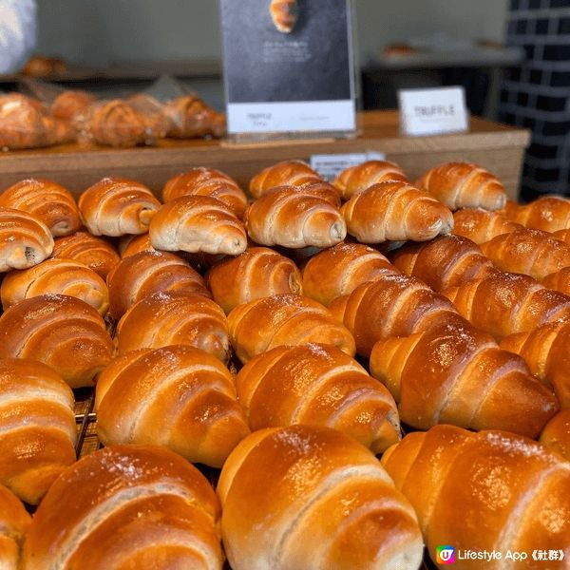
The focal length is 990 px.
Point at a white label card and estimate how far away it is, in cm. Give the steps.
Position in the image: (341, 162)
Edge pixels: (311, 167), (384, 154)
Size in the image = sqrt((384 - 311)^2 + (167 - 154)^2) = 74 px
True size ≈ 8.1 cm
Depth = focal length * true size / size in the image = 990 * 8.1 / 74 = 108.4 cm
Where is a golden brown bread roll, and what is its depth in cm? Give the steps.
Position in the image: (461, 382)
Edge pixels: (371, 353), (556, 410)
Size in the image = sqrt((556 - 371)^2 + (410 - 353)^2) = 194 px
True size ≈ 12.0 cm
Depth = focal length * true size / size in the image = 990 * 12.0 / 194 = 61.2 cm
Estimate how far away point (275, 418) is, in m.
0.594
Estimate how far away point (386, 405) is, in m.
0.596
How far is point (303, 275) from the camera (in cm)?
80.4
